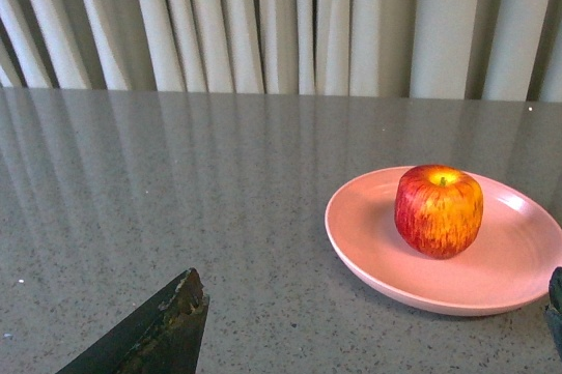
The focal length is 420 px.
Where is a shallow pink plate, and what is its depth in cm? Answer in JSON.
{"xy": [501, 274], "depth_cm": 32.4}
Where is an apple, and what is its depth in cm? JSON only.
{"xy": [439, 207], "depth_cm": 30.5}
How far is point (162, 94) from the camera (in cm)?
72.4
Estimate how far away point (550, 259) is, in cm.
31.8
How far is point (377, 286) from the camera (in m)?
0.282
